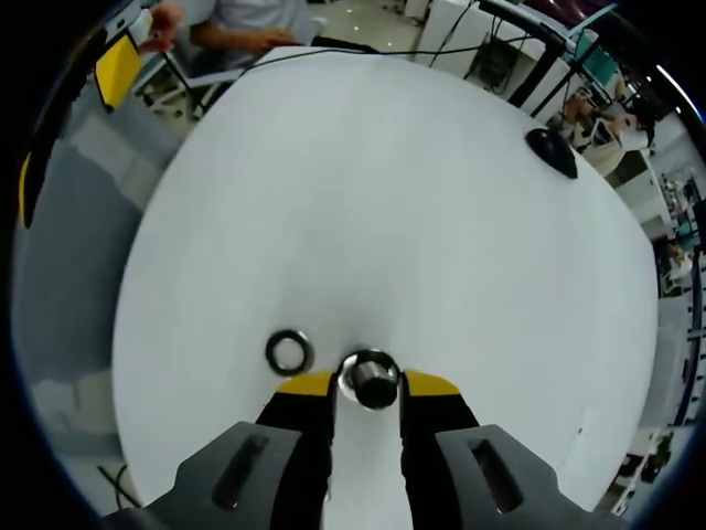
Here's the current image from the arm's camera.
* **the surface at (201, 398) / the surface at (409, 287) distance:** 19.1 cm
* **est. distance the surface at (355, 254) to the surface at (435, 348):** 9.2 cm
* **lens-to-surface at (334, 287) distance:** 16.5 cm
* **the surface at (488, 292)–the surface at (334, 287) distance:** 12.6 cm
